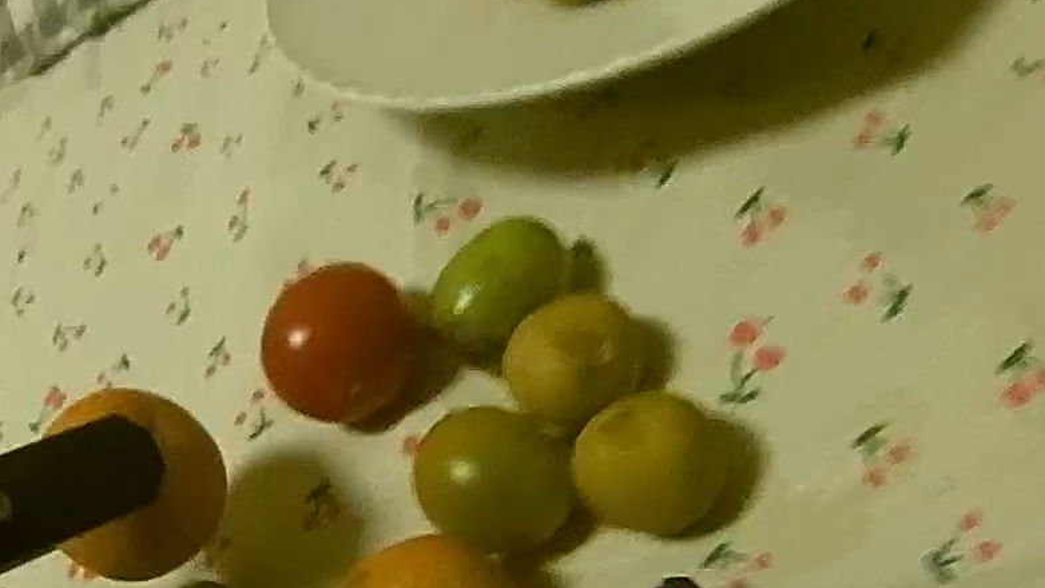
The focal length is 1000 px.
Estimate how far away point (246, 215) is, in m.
0.294
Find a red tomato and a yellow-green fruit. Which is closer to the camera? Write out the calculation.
Red tomato: at (340, 333), depth ~ 21.6 cm
Yellow-green fruit: at (577, 350), depth ~ 19.1 cm
Depths: 19.1 < 21.6
Closer to the camera: yellow-green fruit
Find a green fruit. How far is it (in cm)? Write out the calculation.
Location: (511, 266)
Edges: (444, 334), (552, 231)
Size in pixels = sqrt((552 - 444)**2 + (334 - 231)**2) = 149 px
Real size ~ 3.2 cm
Depth = focal length * real size / size in pixels = 1000 * 3.2 / 149 = 21.5 cm
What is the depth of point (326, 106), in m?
0.303
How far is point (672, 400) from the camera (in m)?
0.174
